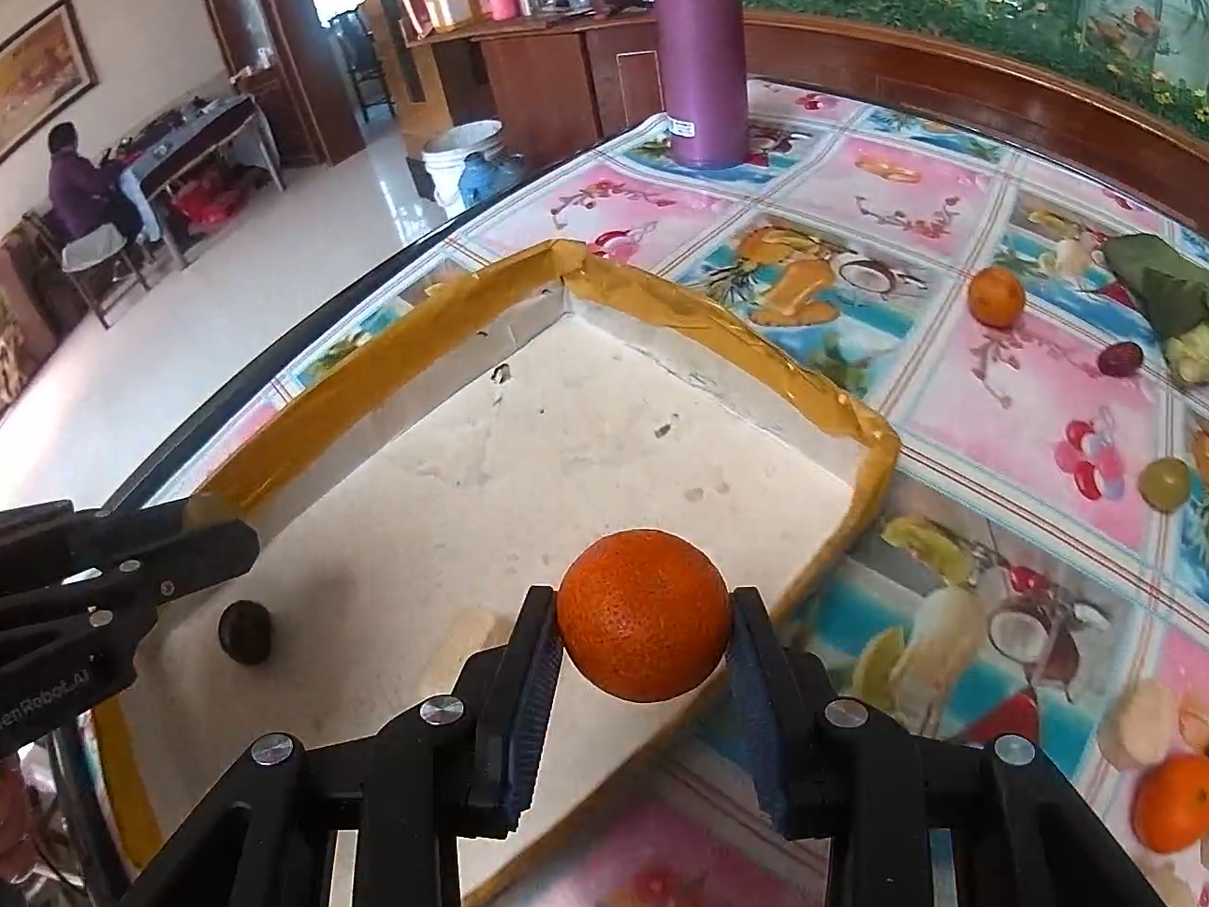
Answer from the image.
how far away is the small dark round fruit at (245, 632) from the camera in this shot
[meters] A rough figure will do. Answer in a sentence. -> From the viewpoint of this photo, the small dark round fruit at (245, 632) is 0.18 m away.
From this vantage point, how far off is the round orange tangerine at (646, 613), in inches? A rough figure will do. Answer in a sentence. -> The round orange tangerine at (646, 613) sits 4 in from the camera.
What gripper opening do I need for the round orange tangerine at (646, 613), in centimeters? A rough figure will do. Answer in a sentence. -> In reality, the round orange tangerine at (646, 613) is 3 cm wide.
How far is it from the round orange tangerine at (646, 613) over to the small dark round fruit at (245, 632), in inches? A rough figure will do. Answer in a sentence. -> A string stretched from the round orange tangerine at (646, 613) to the small dark round fruit at (245, 632) would measure 7 in.
